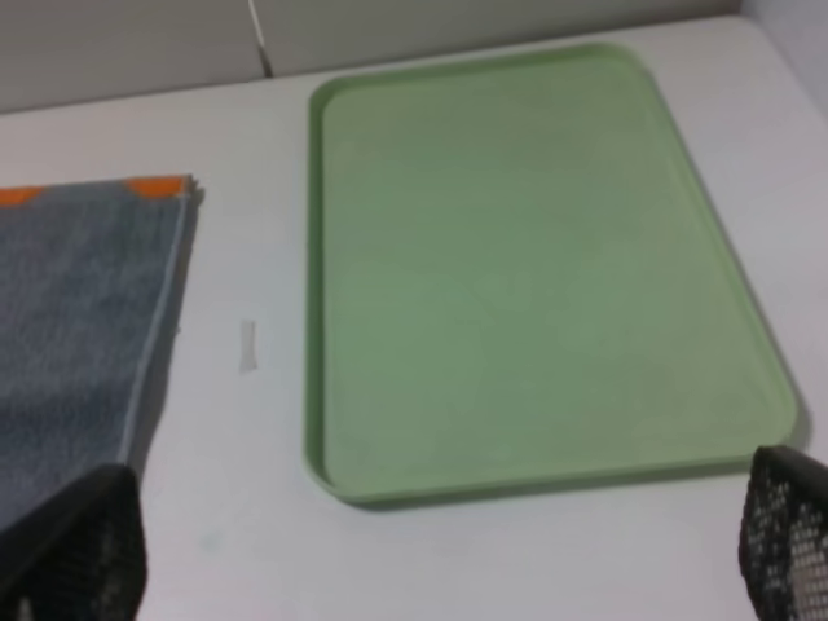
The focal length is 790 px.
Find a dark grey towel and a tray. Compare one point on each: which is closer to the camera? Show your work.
Dark grey towel: at (93, 252), depth ≈ 53.7 cm
Tray: at (533, 313), depth ≈ 48.6 cm
Comparison: 48.6 < 53.7
Answer: tray
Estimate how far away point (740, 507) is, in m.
0.404
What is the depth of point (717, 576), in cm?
38.4
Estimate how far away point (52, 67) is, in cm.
61.9
